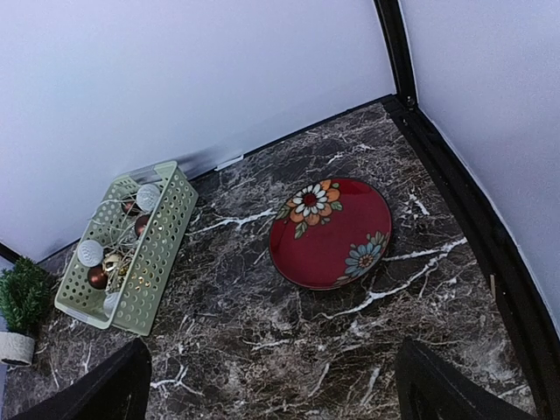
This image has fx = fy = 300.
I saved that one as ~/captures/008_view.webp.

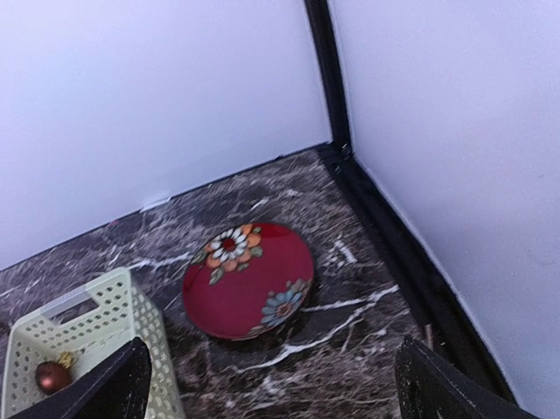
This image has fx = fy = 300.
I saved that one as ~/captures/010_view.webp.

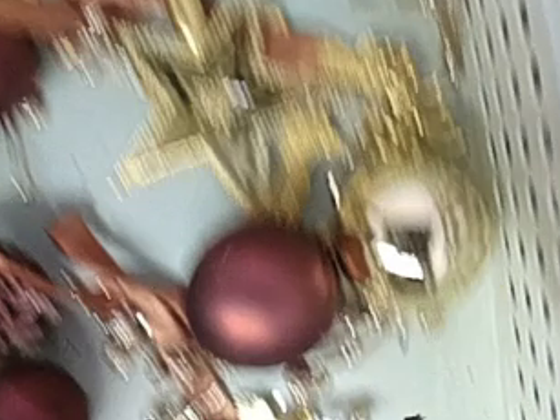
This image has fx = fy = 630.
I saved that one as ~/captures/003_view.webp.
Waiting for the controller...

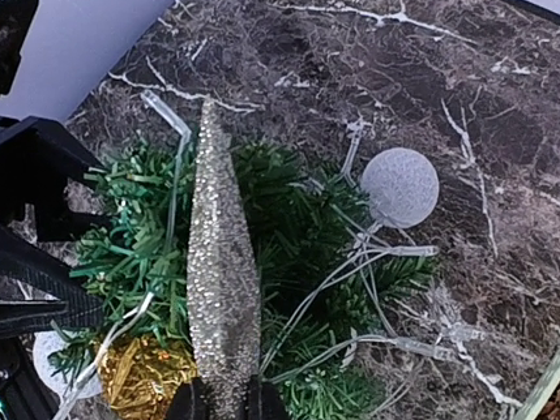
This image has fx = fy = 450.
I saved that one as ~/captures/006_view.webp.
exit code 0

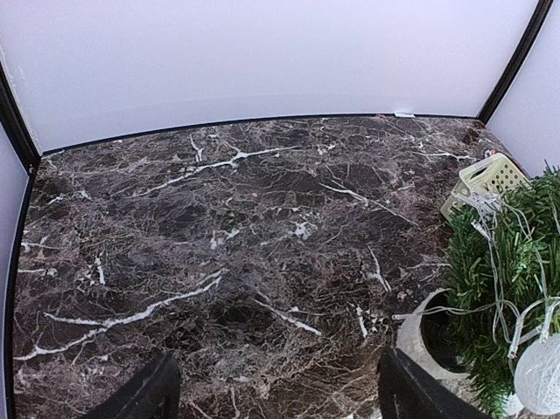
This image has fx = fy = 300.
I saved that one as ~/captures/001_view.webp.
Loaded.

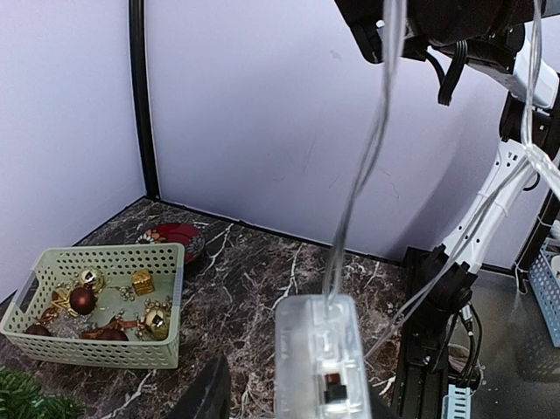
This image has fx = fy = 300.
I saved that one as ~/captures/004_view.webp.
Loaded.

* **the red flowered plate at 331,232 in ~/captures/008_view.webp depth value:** 37.1 cm
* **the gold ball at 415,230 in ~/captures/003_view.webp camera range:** 17.2 cm
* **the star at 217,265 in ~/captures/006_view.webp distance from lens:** 9.9 cm
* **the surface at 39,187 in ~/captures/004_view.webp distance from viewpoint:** 51.5 cm
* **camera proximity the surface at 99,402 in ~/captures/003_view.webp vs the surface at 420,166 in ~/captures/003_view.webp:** the surface at 420,166 in ~/captures/003_view.webp
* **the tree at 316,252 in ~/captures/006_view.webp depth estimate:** 18.9 cm
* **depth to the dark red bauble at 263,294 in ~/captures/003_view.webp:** 17.2 cm
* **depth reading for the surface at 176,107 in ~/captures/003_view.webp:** 20.9 cm
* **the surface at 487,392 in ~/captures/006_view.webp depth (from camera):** 32.6 cm
